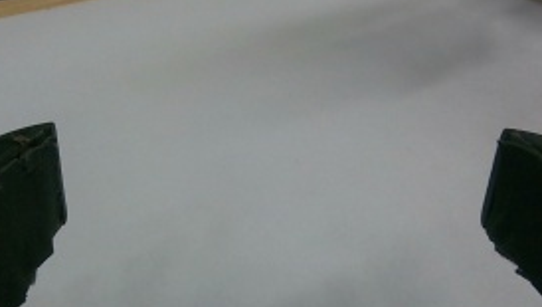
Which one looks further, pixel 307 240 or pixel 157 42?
pixel 157 42

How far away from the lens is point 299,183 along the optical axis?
0.219 m

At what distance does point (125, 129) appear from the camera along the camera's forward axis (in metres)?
0.242

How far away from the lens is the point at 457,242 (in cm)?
19.8

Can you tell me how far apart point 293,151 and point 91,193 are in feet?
0.349

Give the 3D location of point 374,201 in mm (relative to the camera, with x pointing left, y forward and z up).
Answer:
(-49, 213, -22)

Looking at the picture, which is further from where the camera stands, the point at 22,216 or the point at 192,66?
the point at 192,66

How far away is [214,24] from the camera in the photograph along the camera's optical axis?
1.122 feet

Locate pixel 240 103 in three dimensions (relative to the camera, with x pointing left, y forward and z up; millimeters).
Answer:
(19, 264, 31)

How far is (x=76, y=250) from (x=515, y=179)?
167mm

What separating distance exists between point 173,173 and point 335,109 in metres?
0.106

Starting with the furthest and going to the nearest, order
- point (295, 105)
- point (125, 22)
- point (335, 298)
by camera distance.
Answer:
point (125, 22) > point (295, 105) > point (335, 298)

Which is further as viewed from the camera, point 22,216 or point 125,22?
point 125,22

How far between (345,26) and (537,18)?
6.39 inches

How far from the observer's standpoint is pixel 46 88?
26.9cm

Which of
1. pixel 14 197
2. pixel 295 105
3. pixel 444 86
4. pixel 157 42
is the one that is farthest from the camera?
pixel 157 42

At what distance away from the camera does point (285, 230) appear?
19.7cm

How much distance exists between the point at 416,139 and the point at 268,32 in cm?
14.8

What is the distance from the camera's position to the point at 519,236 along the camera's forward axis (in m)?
0.087

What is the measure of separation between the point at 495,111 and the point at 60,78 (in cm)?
27.9

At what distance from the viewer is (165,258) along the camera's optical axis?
0.182 m

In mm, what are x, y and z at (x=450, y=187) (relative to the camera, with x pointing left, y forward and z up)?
(-88, 222, -16)

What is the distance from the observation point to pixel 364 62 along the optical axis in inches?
12.08
